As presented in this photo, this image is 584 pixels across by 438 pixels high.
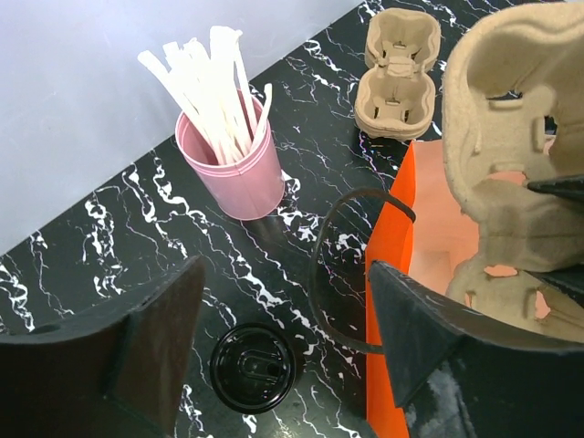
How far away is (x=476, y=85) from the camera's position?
19.1cm

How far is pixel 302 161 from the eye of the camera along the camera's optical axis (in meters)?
0.544

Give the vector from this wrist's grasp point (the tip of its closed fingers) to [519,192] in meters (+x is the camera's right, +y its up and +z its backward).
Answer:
(0.115, 0.034, -0.027)

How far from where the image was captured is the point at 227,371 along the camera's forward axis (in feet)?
1.218

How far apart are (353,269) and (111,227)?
14.31 inches

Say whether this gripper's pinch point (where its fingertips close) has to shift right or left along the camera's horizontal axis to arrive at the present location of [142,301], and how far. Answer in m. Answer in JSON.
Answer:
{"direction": "left", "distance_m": 0.038}

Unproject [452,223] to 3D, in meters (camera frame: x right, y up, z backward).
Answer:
(0.167, -0.001, -0.372)

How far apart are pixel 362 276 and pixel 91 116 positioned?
1.366 feet

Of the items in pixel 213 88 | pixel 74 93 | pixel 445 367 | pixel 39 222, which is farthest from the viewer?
pixel 39 222

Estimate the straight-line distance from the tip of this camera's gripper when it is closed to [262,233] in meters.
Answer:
0.362

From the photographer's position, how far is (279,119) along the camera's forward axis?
1.882 ft

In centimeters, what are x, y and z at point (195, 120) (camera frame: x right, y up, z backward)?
(-11.1, 11.5, -40.3)

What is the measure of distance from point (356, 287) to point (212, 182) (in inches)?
9.02

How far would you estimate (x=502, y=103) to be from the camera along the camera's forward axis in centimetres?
19.9

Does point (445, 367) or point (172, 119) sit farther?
point (172, 119)

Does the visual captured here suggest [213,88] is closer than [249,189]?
Yes

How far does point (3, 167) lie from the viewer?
0.437 metres

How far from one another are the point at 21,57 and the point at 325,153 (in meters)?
0.382

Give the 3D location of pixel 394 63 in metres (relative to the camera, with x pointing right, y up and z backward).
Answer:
(0.144, 0.226, -0.502)

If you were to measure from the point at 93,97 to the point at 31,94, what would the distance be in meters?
0.067

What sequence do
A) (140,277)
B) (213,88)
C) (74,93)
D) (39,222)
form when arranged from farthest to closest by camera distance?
(39,222), (140,277), (74,93), (213,88)

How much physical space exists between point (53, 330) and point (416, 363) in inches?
3.51

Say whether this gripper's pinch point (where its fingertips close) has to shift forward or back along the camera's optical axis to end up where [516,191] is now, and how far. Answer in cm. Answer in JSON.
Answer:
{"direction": "forward", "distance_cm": 2.9}

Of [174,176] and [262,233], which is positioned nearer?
[262,233]

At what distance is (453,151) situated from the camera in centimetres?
16.3

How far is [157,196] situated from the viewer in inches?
21.47

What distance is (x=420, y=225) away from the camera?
0.382m
